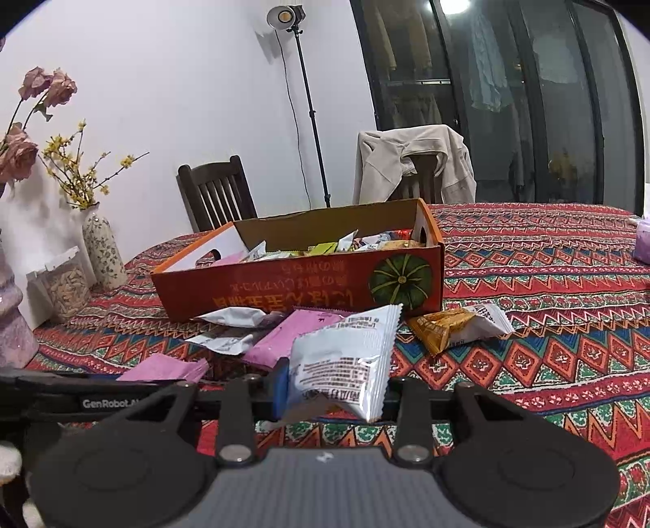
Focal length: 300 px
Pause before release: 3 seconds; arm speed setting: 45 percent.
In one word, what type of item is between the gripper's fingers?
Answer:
Packet
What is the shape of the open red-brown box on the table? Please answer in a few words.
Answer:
Rectangular with low sides
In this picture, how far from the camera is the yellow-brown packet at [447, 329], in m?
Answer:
0.217 metres
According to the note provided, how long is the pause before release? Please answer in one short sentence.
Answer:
The pause before release is 3 seconds.
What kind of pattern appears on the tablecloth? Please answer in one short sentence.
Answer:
The tablecloth has a geometric pattern of diamonds, triangles and zigzags.
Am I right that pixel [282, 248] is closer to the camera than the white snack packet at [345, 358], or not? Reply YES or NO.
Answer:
NO
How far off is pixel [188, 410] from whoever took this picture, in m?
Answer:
0.076 metres
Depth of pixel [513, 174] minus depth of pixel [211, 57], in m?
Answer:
0.897 metres
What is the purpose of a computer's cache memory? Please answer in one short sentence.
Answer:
Cache memory stores frequently used data so that the processor can access it quickly.
